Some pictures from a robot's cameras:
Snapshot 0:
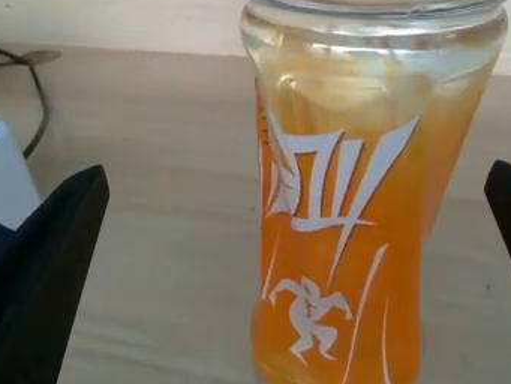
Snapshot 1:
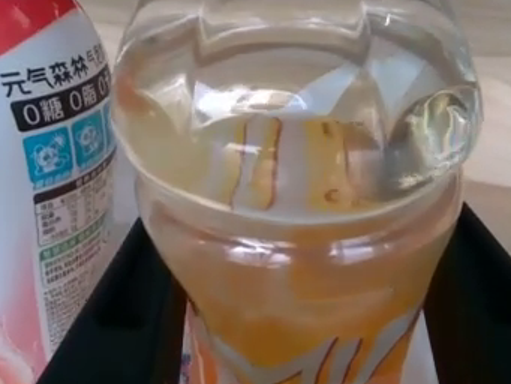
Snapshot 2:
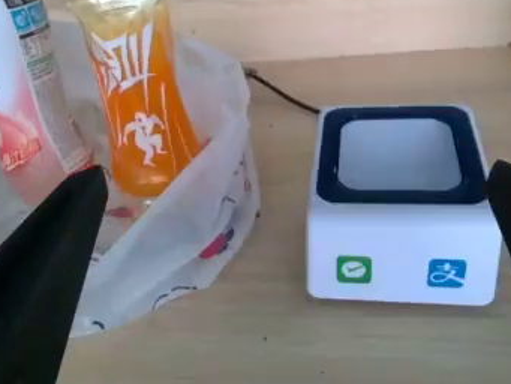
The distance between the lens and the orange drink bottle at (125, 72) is 32.0 centimetres.
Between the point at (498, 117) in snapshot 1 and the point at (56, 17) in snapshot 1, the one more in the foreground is the point at (56, 17) in snapshot 1.
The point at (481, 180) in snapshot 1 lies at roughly 39.7 centimetres from the camera.
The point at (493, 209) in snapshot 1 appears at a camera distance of 36.7 centimetres.
